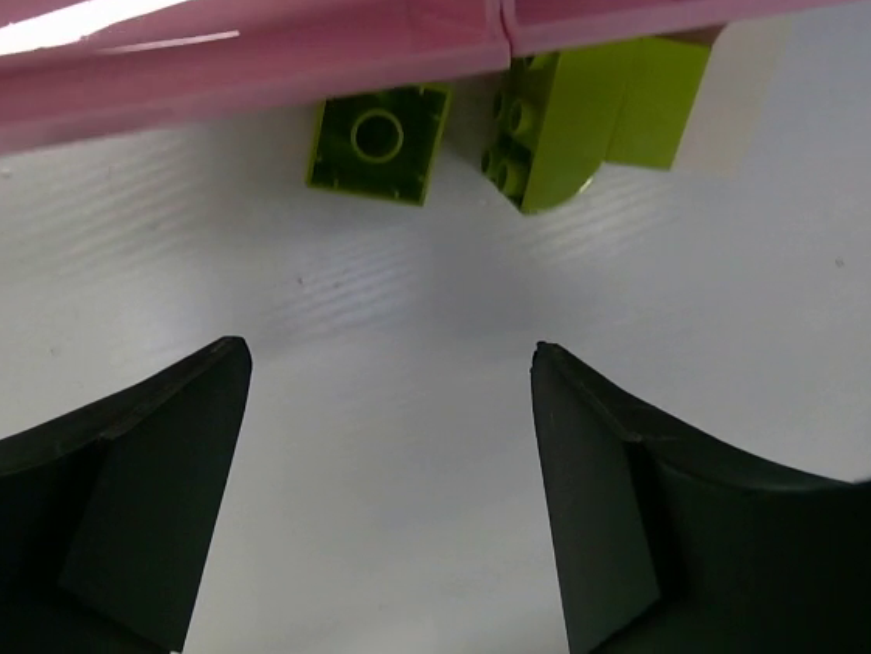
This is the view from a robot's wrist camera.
<question>State the lateral offset of the wide pink bin @ x=62, y=25 with respect to the gripper tips.</question>
<answer>left by 78mm</answer>
<question>Along the approach direction, how far must the gripper still advance to reach the wide pink bin @ x=62, y=25?</question>
<answer>59mm</answer>
<question>How far is the green lego @ x=378, y=140 from my fingertips?</question>
<answer>54mm</answer>
